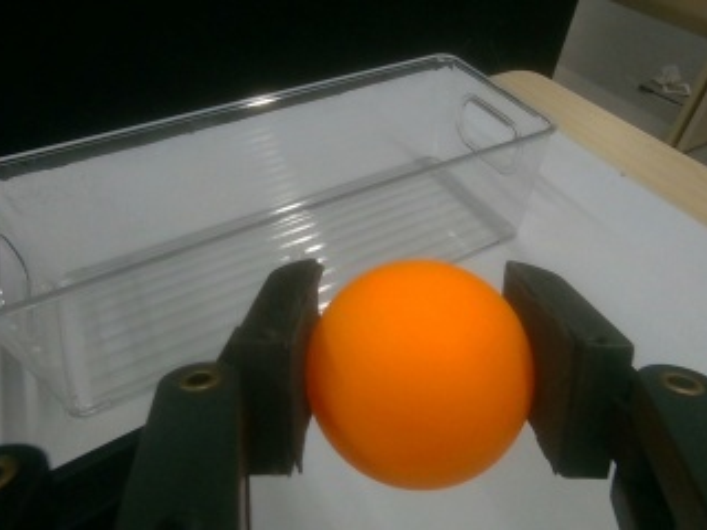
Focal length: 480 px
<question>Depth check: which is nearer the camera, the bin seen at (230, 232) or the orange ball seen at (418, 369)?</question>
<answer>the orange ball</answer>
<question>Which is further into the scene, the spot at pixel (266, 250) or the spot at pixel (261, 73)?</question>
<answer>the spot at pixel (261, 73)</answer>
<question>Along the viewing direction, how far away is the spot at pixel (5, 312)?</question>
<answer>~6.2 inches</answer>
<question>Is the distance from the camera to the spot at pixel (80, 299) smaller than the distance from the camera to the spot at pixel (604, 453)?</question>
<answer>nope</answer>
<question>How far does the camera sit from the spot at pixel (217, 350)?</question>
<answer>~9.4 inches</answer>
